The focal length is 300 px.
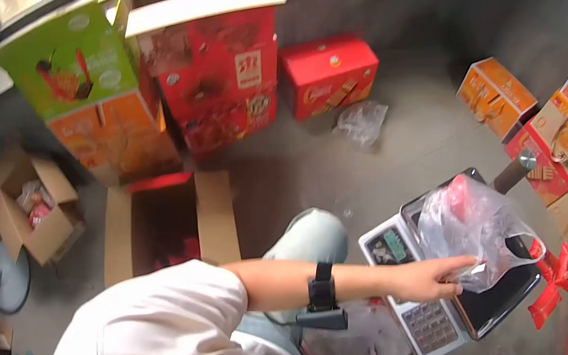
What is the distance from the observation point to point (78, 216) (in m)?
1.011

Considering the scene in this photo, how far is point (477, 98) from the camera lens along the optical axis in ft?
4.375

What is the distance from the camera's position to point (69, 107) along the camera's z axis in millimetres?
781

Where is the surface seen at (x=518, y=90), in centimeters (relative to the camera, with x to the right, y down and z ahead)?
(126.7, -42.8, 119.9)

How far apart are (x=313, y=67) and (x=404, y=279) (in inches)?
41.41

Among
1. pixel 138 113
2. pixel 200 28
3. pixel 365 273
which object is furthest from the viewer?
pixel 138 113

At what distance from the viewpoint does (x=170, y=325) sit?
19.7cm

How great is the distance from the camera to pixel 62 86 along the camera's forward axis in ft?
2.305

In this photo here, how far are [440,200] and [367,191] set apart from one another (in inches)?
23.59

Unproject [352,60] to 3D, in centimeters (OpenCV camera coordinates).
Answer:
(31.1, -53.2, 126.7)

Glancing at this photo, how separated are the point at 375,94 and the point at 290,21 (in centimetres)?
59.8

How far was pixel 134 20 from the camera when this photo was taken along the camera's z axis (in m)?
0.622

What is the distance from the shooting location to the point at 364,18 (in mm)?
1318

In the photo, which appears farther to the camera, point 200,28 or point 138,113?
point 138,113

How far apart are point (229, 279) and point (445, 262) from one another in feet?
0.972

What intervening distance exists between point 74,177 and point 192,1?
94.1 centimetres

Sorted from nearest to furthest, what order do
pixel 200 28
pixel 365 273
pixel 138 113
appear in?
pixel 365 273 → pixel 200 28 → pixel 138 113

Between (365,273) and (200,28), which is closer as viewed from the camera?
(365,273)

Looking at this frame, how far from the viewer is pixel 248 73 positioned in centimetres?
103.7

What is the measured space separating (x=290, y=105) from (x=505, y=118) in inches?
44.07

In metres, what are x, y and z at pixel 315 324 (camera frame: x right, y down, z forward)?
(0.043, 0.217, 0.398)

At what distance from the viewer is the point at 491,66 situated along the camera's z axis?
4.144 ft

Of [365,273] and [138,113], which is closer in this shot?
[365,273]
